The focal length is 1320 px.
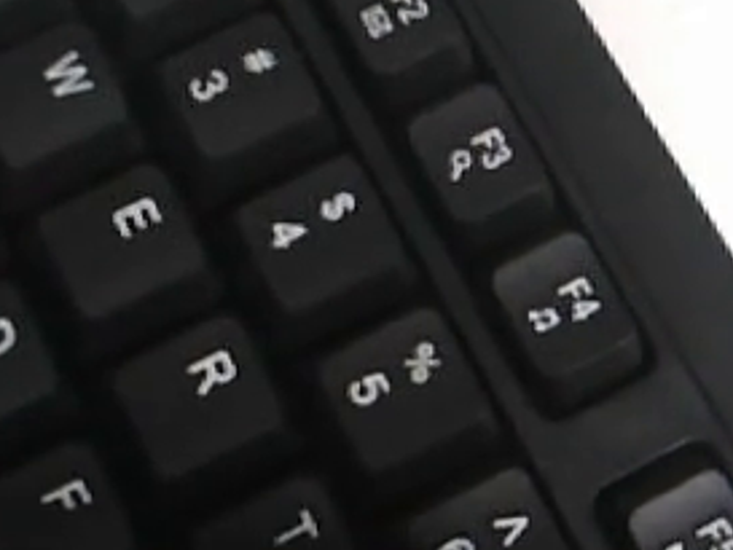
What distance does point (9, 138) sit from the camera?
0.147m

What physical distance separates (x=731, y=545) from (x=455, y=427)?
0.030 metres

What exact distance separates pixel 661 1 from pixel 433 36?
3.8 cm

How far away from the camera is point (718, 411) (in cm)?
13.6

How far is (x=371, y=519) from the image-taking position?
13.4cm

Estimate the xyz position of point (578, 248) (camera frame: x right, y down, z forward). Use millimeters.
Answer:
(22, -3, 139)

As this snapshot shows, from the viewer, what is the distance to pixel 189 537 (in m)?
0.134

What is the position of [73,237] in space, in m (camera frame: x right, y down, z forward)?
(-0.031, -0.004, 0.143)

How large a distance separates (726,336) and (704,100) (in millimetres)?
39

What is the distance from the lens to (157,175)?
0.474 ft

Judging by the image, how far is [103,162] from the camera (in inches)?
5.81

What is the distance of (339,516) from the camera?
0.437 ft

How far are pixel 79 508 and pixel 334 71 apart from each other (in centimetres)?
5.5

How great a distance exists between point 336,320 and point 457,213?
0.68 inches

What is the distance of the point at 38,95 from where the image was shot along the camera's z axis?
0.488ft

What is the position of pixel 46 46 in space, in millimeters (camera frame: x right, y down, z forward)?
(-35, -25, 150)

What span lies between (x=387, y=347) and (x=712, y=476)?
0.117ft

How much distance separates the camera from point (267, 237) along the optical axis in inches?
5.57
